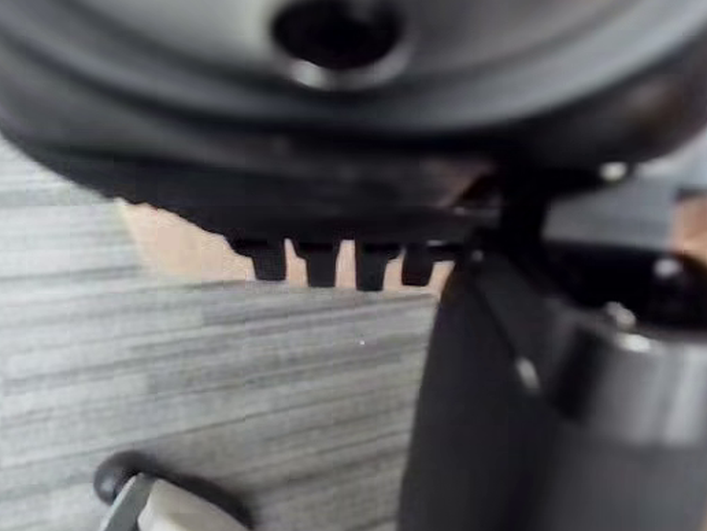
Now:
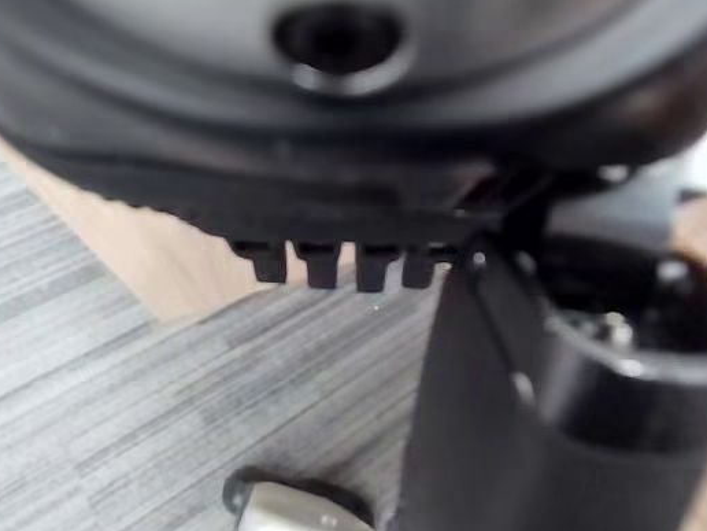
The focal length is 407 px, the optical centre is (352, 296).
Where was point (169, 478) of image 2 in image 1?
[89, 430]
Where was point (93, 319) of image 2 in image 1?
[86, 242]
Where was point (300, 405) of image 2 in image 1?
[249, 410]
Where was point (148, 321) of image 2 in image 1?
[137, 265]
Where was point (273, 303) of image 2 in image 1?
[266, 297]
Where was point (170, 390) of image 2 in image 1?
[129, 343]
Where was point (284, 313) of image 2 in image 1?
[271, 311]
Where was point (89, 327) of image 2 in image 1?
[79, 248]
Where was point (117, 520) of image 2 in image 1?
[20, 451]
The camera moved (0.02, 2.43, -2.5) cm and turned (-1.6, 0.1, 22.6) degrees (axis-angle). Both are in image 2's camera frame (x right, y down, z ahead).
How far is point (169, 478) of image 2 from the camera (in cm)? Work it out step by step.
Match in image 1: (89, 430)
Lens distortion: small
Corrected for the turn = (89, 430) rotated by (1.6, -0.1, -22.6) degrees = (160, 507)
Shift in y = 507 - 478 = 29 px
Pixels from centre = 507 - 296 = 211 px
Depth = (focal length × move down - pixels from centre × move ahead) / shift = (407 × 2.43 - 211 × (-2.5)) / 29 = (989.01 - (-527.5)) / 29 = 1516.51 / 29 = 52.3 cm
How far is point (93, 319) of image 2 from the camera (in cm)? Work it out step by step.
Match in image 1: (86, 242)
Lens distortion: small
Corrected for the turn = (86, 242) rotated by (1.6, -0.1, -22.6) degrees = (82, 338)
Shift in y = 338 - 319 = 19 px
Pixels from centre = 338 - 296 = 42 px
Depth = (focal length × move down - pixels from centre × move ahead) / shift = (407 × 2.43 - 42 × (-2.5)) / 19 = (989.01 - (-105)) / 19 = 1094.01 / 19 = 57.6 cm
